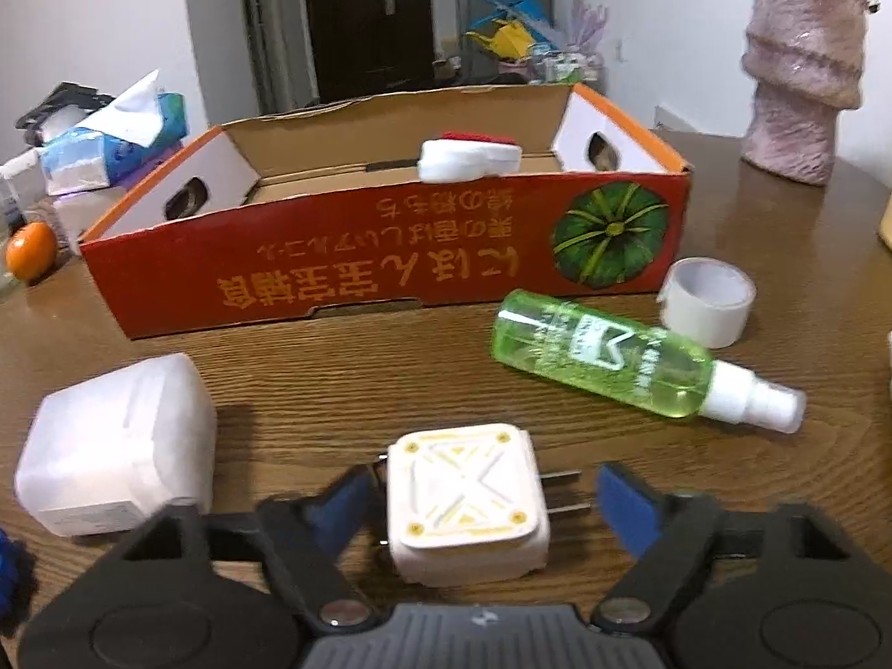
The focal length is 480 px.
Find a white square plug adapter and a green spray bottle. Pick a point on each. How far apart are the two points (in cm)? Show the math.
White square plug adapter: at (467, 492), depth: about 12.6 cm
Green spray bottle: at (618, 364), depth: about 17.1 cm
Offset in the image plane: about 6.3 cm
Depth offset = 17.1 - 12.6 = 4.5 cm
Straight-line distance = sqrt(offset in the image plane^2 + depth offset^2) = sqrt(6.3^2 + 4.5^2) = 7.7 cm
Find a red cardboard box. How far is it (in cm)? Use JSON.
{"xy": [387, 267], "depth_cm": 21.9}
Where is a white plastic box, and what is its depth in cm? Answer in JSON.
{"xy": [115, 447], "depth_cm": 12.6}
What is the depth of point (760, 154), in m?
0.404
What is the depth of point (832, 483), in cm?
15.1
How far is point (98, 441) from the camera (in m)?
0.128
